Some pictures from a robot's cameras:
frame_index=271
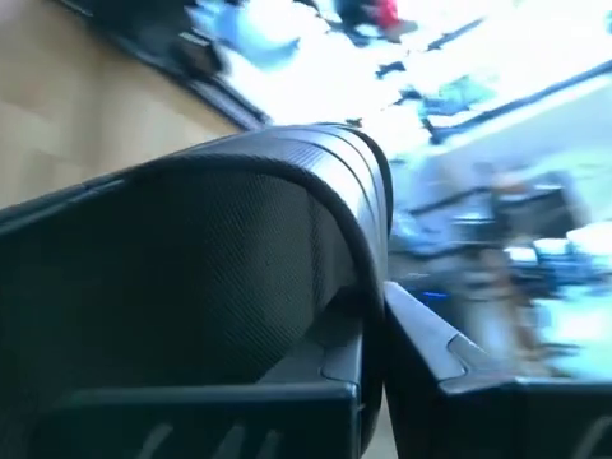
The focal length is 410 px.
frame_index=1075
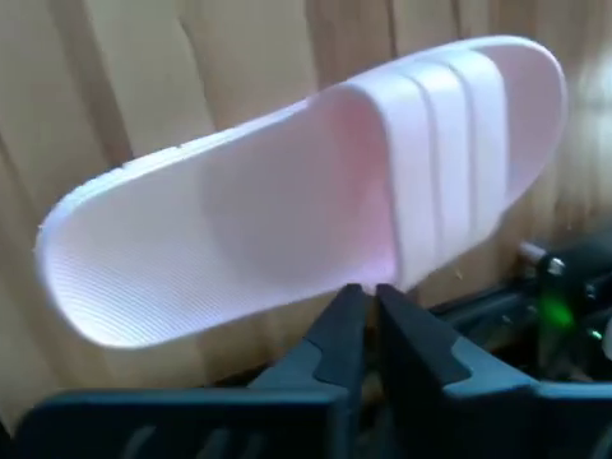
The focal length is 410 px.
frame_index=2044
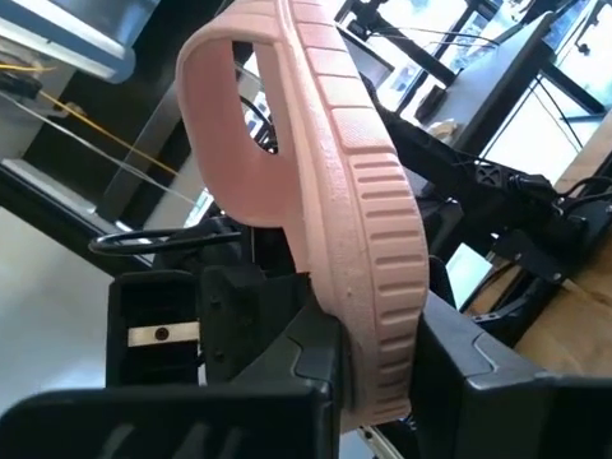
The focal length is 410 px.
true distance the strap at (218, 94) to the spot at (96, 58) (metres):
2.42
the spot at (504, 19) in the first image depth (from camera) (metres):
3.40
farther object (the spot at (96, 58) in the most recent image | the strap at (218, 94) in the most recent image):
spot at (96, 58) in the most recent image
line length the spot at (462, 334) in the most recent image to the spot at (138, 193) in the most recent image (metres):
2.84
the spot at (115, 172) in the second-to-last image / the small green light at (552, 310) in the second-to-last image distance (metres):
0.26
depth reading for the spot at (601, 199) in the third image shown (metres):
0.52
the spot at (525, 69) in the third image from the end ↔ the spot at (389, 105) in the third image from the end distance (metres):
1.22
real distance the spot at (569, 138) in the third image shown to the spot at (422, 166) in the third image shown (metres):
2.25
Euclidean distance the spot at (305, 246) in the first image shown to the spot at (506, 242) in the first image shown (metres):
3.72
